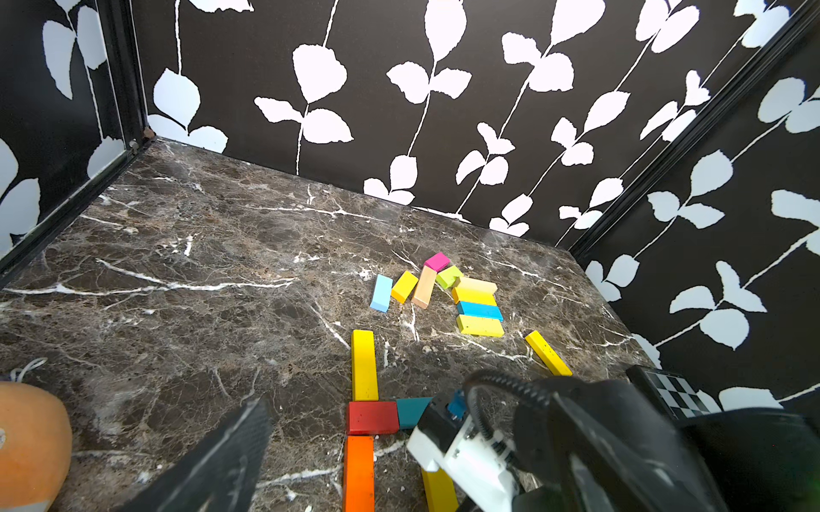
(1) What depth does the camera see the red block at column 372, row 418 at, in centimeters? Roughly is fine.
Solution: 33 cm
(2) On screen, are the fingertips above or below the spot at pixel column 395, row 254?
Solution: below
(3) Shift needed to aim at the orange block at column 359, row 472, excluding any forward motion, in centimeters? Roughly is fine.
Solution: 4 cm to the left; 24 cm down
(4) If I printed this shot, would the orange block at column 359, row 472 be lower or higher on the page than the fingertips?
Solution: lower
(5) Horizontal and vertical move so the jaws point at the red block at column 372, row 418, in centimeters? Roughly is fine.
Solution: 4 cm to the left; 23 cm down
